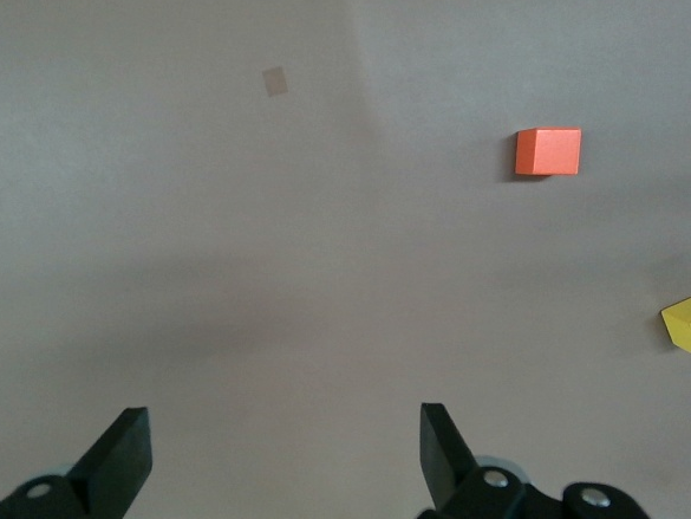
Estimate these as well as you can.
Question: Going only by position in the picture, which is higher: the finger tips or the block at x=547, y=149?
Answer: the block at x=547, y=149

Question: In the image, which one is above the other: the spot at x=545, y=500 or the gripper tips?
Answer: the gripper tips

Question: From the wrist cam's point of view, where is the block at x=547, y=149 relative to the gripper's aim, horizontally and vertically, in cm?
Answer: right by 25.6, up by 13.1

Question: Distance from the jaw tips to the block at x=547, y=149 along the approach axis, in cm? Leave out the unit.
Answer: 33.5

